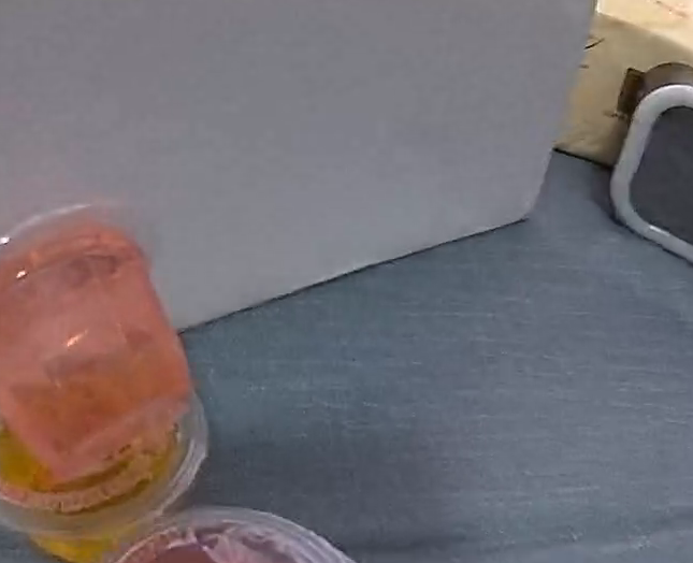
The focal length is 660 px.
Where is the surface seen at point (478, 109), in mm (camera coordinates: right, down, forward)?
(40, -52, 191)

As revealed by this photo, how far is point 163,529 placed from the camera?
0.332 feet

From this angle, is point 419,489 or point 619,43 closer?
point 419,489

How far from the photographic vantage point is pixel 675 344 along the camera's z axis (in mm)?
210

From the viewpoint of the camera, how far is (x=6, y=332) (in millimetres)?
91

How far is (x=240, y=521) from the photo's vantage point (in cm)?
10.4

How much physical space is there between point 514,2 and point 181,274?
0.390ft

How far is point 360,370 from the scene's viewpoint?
17.5 centimetres

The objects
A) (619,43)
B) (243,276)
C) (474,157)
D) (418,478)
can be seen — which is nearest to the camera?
(418,478)

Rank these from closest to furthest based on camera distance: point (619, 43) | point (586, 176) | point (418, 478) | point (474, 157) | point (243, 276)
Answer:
point (418, 478), point (243, 276), point (474, 157), point (619, 43), point (586, 176)

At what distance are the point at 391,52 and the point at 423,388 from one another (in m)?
0.087

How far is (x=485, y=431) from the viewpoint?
0.543 feet

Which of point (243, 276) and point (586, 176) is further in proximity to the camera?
point (586, 176)

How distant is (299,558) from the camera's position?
10.0 centimetres

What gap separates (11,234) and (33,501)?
5.7 centimetres

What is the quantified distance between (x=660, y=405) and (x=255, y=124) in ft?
0.463

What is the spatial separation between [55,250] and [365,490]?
0.090 metres

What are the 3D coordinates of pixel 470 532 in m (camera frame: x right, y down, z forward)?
(0.030, 0.056, 0.142)

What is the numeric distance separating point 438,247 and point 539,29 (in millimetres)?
82

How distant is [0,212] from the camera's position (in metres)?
0.119

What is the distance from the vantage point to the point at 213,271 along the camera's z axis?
167 mm

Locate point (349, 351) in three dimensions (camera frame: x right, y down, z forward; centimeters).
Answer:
(0.1, 1.9, 17.9)

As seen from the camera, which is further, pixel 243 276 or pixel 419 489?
pixel 243 276
